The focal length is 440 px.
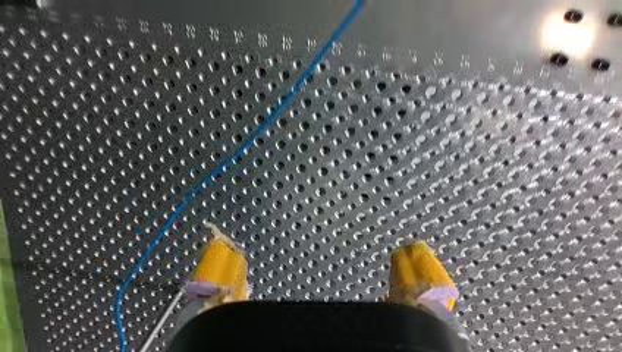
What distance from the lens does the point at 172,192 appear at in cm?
42.8

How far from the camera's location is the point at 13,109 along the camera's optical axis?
16.30 inches

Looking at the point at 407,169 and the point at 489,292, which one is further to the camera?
the point at 489,292

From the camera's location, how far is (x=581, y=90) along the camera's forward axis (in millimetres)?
337

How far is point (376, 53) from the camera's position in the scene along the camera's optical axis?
34.7cm

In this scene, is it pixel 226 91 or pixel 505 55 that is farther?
pixel 226 91

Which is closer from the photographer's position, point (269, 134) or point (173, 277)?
point (269, 134)

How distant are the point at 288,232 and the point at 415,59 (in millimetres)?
198

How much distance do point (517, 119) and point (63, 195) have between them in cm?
42.9

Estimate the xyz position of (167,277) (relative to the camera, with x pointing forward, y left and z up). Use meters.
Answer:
(0.473, 0.155, -0.096)

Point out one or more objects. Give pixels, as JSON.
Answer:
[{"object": "blue cable", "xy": [242, 151]}]

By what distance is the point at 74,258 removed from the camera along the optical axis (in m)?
0.484

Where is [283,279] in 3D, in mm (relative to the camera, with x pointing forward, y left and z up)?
(452, 30, -93)

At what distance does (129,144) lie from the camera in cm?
41.5

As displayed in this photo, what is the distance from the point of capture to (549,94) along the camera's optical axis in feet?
1.122

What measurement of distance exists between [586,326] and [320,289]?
25.7 cm

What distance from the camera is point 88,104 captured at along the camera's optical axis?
15.80 inches

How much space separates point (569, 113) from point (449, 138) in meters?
0.091
